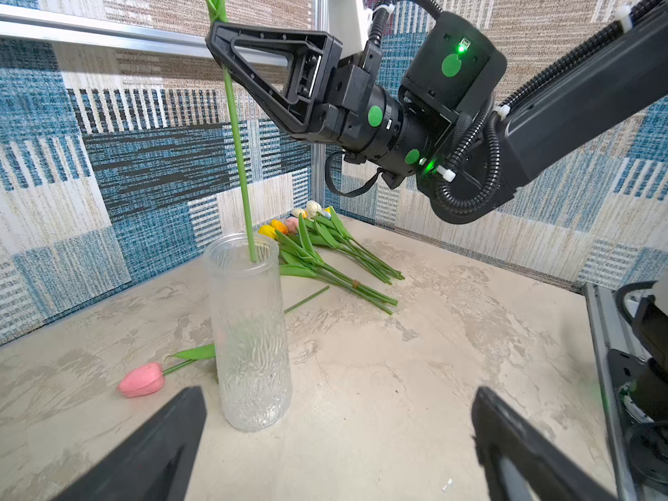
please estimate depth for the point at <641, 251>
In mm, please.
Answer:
538
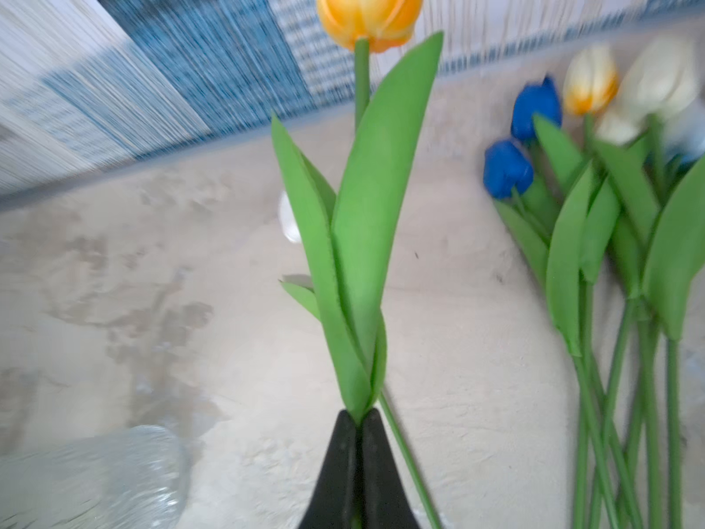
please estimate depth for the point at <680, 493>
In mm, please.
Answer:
154
